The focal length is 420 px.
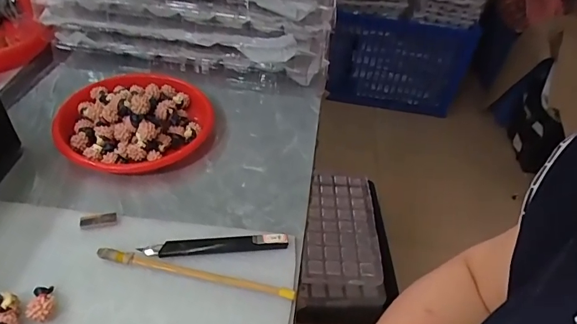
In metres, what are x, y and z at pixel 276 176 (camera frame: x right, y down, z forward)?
(-0.014, 0.017, 0.493)

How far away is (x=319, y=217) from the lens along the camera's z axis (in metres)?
1.294

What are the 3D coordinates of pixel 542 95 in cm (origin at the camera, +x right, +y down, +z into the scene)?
(103.6, -27.1, 172.1)

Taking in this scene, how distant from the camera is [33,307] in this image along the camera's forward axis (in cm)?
33.7

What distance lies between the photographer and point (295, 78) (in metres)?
0.618

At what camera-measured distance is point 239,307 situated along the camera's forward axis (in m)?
0.370

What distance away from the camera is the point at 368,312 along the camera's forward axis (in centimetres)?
116.9

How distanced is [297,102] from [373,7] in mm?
1316

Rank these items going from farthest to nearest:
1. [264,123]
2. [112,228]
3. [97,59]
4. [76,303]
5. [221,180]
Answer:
[97,59]
[264,123]
[221,180]
[112,228]
[76,303]

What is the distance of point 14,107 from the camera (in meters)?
0.560

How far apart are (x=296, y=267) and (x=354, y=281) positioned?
801mm

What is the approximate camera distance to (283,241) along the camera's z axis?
0.414m

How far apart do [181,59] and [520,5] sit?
71.19 inches

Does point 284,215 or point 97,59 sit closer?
point 284,215

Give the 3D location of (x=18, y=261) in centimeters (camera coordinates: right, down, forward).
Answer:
(-24.3, 8.9, 38.0)

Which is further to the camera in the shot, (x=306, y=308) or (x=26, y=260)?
(x=306, y=308)

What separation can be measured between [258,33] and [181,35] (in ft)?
0.359

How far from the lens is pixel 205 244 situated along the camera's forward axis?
403 millimetres

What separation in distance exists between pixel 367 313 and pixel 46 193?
94.6 cm

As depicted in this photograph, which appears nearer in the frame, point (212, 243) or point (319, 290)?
point (212, 243)

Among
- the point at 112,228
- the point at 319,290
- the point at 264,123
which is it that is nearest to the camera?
the point at 112,228

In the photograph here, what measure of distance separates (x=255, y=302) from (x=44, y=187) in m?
0.266

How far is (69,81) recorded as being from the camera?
597mm
